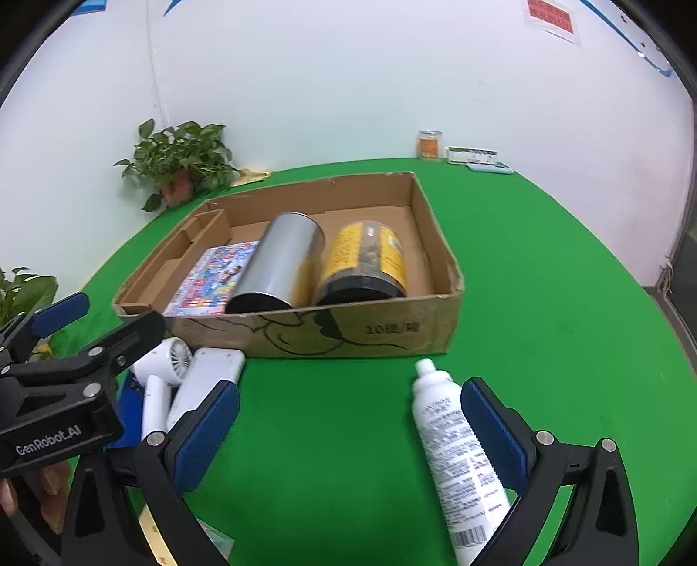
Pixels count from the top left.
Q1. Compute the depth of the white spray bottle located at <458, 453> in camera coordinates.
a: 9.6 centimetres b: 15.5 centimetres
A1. b

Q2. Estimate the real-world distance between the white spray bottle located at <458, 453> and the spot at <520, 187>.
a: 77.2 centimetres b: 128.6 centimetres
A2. a

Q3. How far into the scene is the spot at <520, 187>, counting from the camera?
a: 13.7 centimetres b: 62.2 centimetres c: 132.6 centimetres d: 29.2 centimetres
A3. b

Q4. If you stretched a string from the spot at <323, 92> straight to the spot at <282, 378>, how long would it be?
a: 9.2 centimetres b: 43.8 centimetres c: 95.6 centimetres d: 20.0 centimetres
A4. c

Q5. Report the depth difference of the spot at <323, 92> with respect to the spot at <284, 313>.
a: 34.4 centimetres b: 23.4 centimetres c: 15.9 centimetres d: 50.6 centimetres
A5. d

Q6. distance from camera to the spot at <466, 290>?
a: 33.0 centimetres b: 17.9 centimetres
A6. a

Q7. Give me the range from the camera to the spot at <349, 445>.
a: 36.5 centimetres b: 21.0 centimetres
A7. b

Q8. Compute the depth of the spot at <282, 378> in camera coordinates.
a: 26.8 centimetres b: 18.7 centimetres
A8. a

